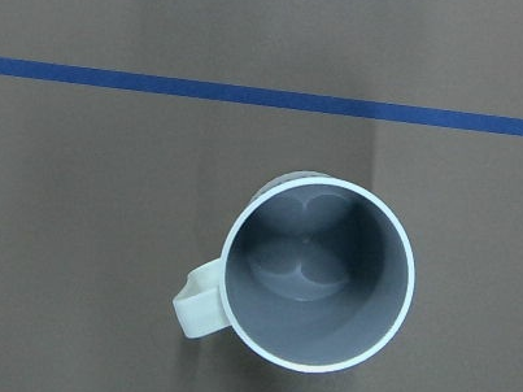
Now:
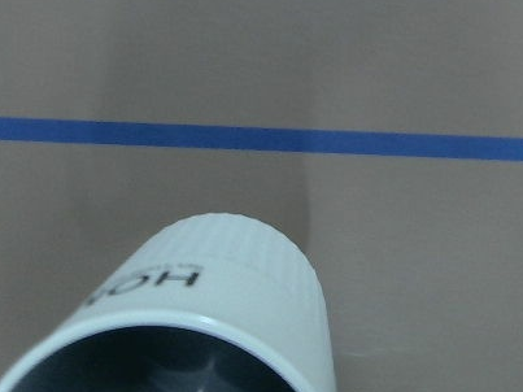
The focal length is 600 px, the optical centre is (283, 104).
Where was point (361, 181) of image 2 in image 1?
[277, 131]
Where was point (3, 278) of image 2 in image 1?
[2, 181]
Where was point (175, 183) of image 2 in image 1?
[140, 121]
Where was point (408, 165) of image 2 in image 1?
[311, 123]
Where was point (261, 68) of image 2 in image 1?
[211, 42]
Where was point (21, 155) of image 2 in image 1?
[28, 89]
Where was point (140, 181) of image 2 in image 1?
[114, 117]
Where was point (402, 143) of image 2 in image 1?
[309, 107]
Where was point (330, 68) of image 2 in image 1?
[261, 47]
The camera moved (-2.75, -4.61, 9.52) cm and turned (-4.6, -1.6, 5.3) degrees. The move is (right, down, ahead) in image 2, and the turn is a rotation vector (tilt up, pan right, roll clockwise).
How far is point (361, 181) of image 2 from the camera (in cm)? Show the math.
Same point in image 1: (277, 131)
Lens distortion: small
Corrected for the turn = (277, 131) rotated by (4.6, 1.6, -5.3) degrees = (294, 83)
Parallax in y = 83 − 181 = -98 px
Pixels from centre = 83 − 104 = -21 px
Depth = (focal length × move down − pixels from centre × move ahead) / parallax = (600 × (-4.61) − (-21) × 9.52) / (-98) = (-2766 − (-199.92)) / (-98) = -2566.08 / (-98) = 26.2 cm
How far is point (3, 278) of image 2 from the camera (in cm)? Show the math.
Same point in image 1: (2, 181)
Lens distortion: small
Corrected for the turn = (2, 181) rotated by (4.6, 1.6, -5.3) degrees = (30, 156)
Parallax in y = 156 − 278 = -122 px
Pixels from centre = 156 − 104 = 52 px
Depth = (focal length × move down − pixels from centre × move ahead) / parallax = (600 × (-4.61) − 52 × 9.52) / (-122) = (-2766 − 495.04) / (-122) = -3261.04 / (-122) = 26.7 cm
